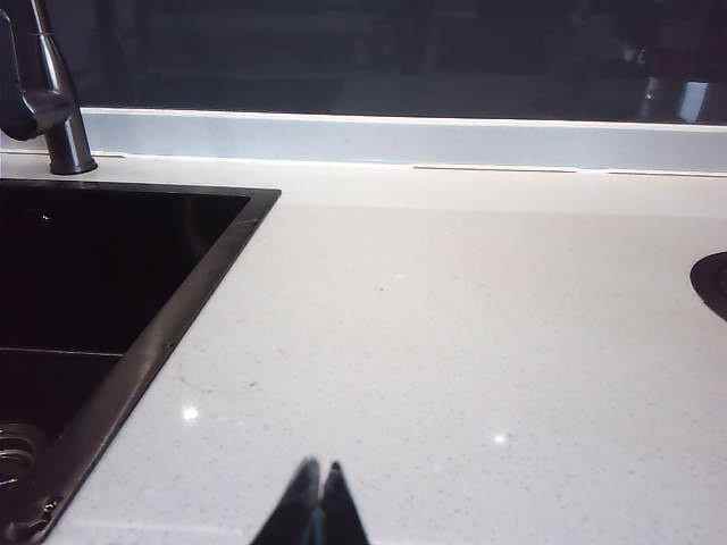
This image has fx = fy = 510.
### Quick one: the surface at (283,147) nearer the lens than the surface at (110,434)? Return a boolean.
false

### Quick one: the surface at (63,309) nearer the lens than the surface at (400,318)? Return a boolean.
false

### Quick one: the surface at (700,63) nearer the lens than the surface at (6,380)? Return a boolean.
false

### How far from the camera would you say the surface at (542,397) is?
It's roughly 10.6 inches from the lens.

